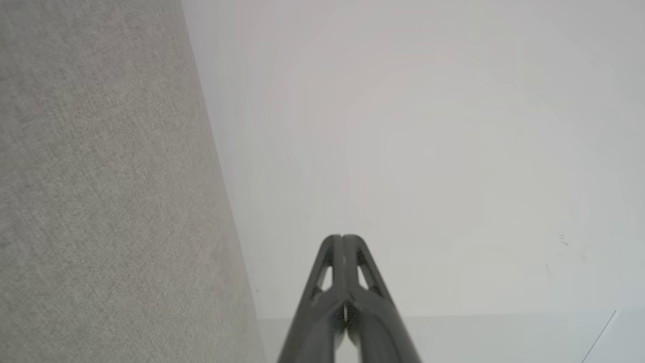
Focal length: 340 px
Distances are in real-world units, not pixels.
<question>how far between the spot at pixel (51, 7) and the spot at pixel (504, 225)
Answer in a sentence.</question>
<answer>The distance from the spot at pixel (51, 7) to the spot at pixel (504, 225) is 27.7 inches.</answer>
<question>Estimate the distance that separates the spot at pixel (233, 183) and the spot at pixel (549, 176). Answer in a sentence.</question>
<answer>The distance of the spot at pixel (233, 183) from the spot at pixel (549, 176) is about 22.4 inches.</answer>
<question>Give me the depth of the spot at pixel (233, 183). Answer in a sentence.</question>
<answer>The estimated depth of the spot at pixel (233, 183) from the camera is 26.0 inches.</answer>
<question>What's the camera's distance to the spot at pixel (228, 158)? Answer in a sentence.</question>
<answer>The spot at pixel (228, 158) appears at a camera distance of 24.9 inches.</answer>
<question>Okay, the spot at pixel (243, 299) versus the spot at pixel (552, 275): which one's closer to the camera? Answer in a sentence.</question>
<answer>From the camera's viewpoint, the closer of the spot at pixel (243, 299) and the spot at pixel (552, 275) is the spot at pixel (243, 299).</answer>
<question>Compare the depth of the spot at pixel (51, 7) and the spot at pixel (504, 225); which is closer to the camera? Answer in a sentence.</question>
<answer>Weighing the spot at pixel (51, 7) against the spot at pixel (504, 225) for camera distance, the nearer is the spot at pixel (51, 7).</answer>
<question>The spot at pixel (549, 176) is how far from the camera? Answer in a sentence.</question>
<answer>Judging by eye, the spot at pixel (549, 176) is 22.7 inches from the camera.</answer>
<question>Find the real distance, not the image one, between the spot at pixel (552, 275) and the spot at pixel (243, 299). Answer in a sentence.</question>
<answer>The distance from the spot at pixel (552, 275) to the spot at pixel (243, 299) is 25.4 inches.</answer>
